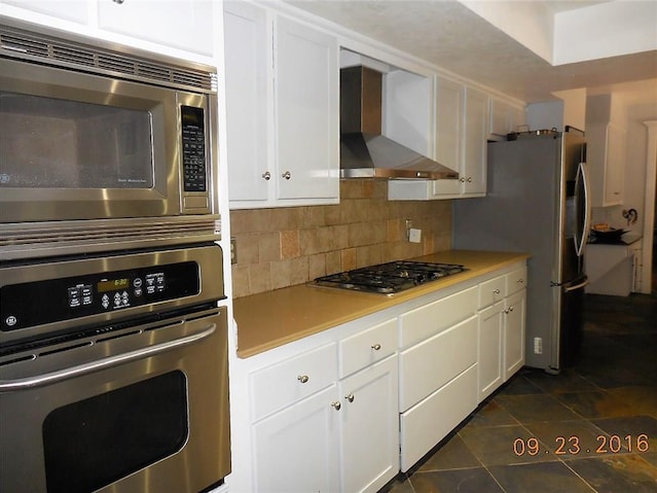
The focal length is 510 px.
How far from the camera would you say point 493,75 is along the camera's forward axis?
11.4 feet

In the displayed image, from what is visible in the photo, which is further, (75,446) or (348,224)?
(348,224)

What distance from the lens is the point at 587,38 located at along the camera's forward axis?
3211 mm

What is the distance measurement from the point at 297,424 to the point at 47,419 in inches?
36.5

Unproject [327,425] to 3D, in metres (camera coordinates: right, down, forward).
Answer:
(0.00, 0.69, 1.96)

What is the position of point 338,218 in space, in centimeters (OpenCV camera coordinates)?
(6, -17, 303)

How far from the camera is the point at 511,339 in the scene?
369 cm

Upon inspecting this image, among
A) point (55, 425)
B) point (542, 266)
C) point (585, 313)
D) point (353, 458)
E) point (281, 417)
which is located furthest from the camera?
point (585, 313)

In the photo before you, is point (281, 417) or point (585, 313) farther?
point (585, 313)

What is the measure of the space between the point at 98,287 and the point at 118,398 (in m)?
0.28

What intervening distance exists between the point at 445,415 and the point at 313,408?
1.21 meters

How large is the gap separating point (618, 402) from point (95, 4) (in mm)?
3672

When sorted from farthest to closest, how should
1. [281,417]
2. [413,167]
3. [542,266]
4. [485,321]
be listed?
1. [542,266]
2. [485,321]
3. [413,167]
4. [281,417]

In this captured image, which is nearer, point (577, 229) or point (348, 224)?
point (348, 224)

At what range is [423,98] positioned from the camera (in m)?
3.21

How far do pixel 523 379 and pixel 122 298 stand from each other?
3393 mm

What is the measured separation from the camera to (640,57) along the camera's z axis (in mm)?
3174

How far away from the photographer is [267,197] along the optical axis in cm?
208

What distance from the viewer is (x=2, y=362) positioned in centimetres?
100

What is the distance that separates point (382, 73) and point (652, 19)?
1.58 m

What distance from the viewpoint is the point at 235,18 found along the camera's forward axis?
1.91 meters

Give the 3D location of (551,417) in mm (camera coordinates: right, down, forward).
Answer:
(1394, 1066, 3191)

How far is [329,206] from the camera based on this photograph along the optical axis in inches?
116
